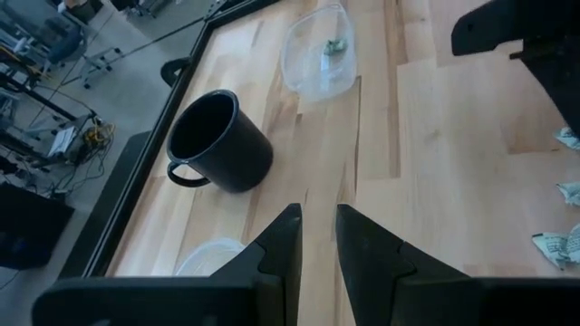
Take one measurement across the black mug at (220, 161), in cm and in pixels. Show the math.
Actual size ≈ 12.2 cm
Edges: (184, 110), (242, 191)
Size in the image = √((242 − 184)² + (191 − 110)²) = 100 px
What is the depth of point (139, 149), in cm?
216.9
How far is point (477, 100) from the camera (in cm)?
28.6
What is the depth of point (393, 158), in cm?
29.6
